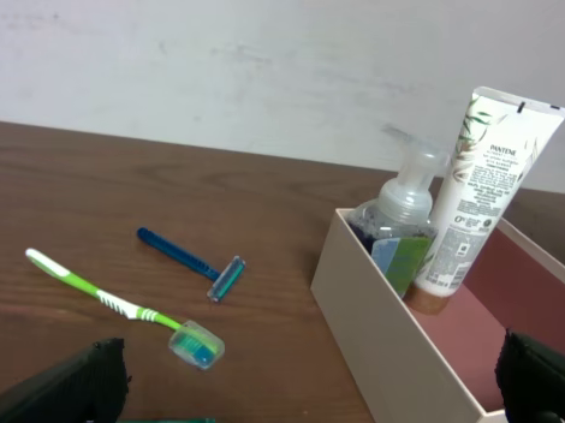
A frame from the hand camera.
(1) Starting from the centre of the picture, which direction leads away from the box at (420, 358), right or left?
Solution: left
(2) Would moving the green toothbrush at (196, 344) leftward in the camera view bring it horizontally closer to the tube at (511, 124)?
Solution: no
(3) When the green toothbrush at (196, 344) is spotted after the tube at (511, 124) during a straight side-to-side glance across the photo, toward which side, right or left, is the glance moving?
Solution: left
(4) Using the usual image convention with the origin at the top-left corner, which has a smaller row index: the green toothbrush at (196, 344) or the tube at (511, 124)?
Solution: the tube
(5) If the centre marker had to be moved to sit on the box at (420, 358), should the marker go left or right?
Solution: right
